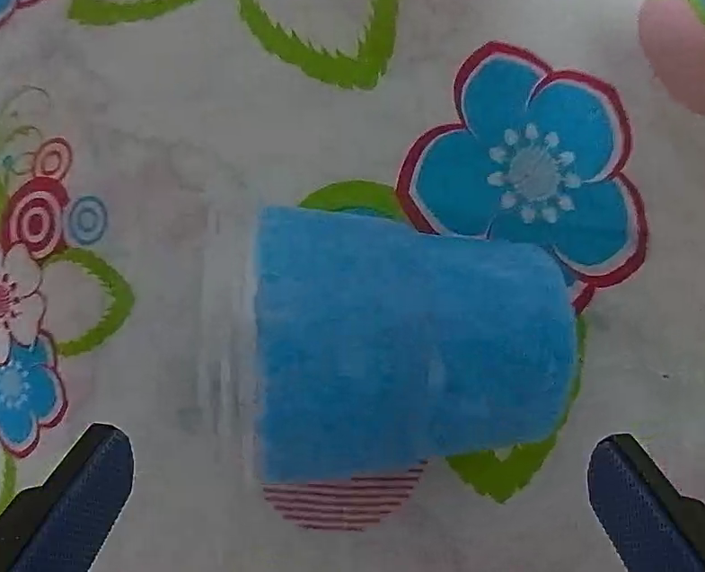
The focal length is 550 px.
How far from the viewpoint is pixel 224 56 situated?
177mm

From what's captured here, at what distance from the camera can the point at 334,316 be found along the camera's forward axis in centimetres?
10.2

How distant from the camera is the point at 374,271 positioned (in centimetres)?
10.9

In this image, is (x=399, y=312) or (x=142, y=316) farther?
(x=142, y=316)

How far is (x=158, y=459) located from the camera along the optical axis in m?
0.163

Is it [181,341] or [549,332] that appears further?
[181,341]

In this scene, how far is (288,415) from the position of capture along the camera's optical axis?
10.1cm

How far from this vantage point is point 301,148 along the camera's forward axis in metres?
0.174

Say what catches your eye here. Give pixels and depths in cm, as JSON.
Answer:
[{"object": "blue cup", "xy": [409, 341], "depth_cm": 10.7}]

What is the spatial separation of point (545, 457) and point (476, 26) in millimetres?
150

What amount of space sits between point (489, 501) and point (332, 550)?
0.170ft

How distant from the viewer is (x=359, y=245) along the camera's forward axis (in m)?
0.113

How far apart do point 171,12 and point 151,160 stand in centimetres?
6.0

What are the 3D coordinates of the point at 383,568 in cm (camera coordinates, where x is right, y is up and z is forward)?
(1.0, -9.0, 16.0)

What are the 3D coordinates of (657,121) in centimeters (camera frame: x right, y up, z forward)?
(11.3, 6.0, 17.5)

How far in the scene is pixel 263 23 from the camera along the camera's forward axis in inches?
7.03

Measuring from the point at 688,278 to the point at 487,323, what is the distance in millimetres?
106
